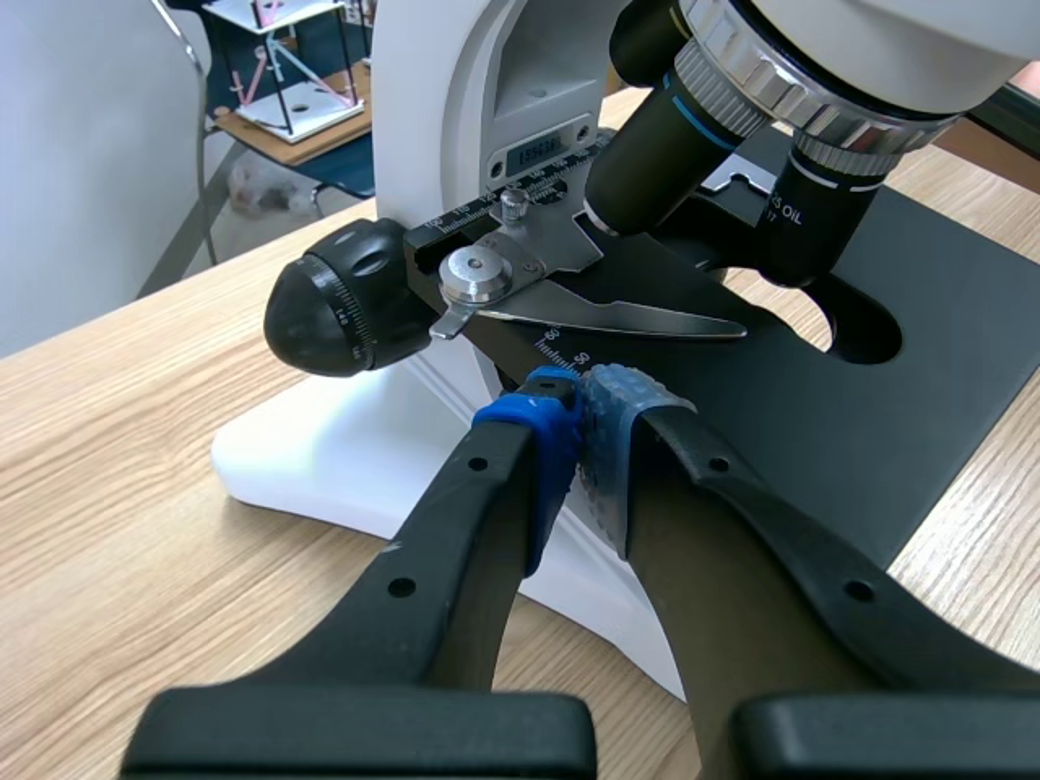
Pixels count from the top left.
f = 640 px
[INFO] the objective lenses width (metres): 0.020
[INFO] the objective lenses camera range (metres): 0.131
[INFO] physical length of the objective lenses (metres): 0.043
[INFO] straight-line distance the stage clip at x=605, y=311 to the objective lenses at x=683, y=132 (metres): 0.044
